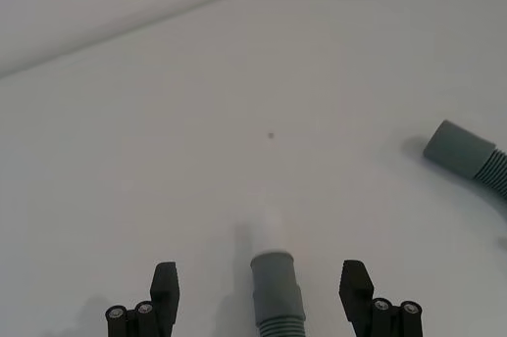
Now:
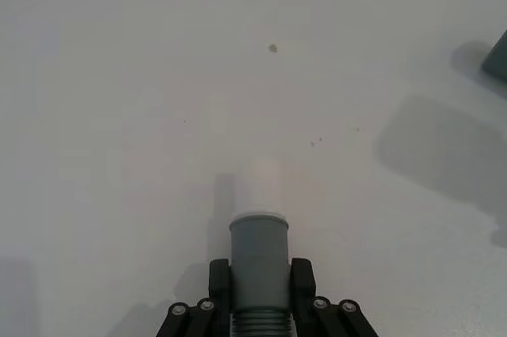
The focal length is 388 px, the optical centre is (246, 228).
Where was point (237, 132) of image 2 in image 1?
[244, 196]
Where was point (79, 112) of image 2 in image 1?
[130, 178]
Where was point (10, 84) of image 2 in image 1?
[81, 158]
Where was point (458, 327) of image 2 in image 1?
out of view
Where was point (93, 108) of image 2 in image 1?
[140, 175]
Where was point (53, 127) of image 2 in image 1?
[111, 188]
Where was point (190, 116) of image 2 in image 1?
[210, 183]
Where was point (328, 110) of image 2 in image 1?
[310, 181]
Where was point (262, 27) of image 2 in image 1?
[262, 123]
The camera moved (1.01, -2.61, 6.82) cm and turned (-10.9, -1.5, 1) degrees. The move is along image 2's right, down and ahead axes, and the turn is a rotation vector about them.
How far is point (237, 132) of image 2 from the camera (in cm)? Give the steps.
In image 1: (244, 196)
Lens distortion: small
Without the rotation = (244, 196) rotated by (10.9, 1.5, -1) degrees = (253, 119)
Parallax in x = 253 - 237 = 16 px
Pixels from centre = 253 - 246 = 7 px
Depth = (focal length × move right - pixels from centre × move ahead) / parallax = (388 × 1.01 - 7 × 6.82) / 16 = (391.88 - 47.74) / 16 = 344.14 / 16 = 21.5 cm
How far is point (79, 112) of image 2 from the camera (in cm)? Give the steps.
In image 1: (130, 178)
Lens distortion: small
Without the rotation = (130, 178) rotated by (10.9, 1.5, -1) degrees = (135, 103)
Parallax in x = 135 - 79 = 56 px
Pixels from centre = 135 - 246 = -111 px
Depth = (focal length × move right - pixels from centre × move ahead) / parallax = (388 × 1.01 - (-111) × 6.82) / 56 = (391.88 - (-757.02)) / 56 = 1148.9 / 56 = 20.5 cm
